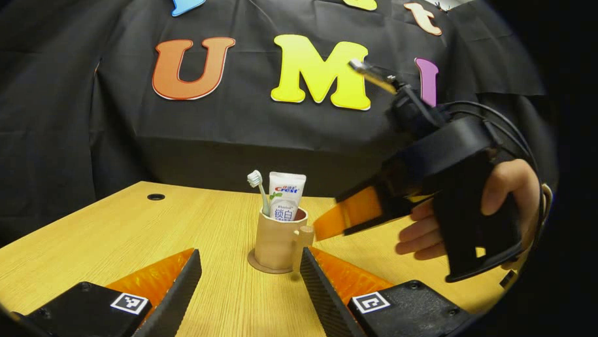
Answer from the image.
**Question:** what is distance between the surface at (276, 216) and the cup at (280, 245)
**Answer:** 1.9 in

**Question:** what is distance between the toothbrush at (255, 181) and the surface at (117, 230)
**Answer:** 11.7 in

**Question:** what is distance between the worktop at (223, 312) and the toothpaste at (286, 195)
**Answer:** 7.4 in

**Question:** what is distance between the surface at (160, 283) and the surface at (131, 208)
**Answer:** 16.6 in

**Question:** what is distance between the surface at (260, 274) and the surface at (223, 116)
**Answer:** 19.9 in

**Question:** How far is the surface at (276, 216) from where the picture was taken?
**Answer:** 11.0 in

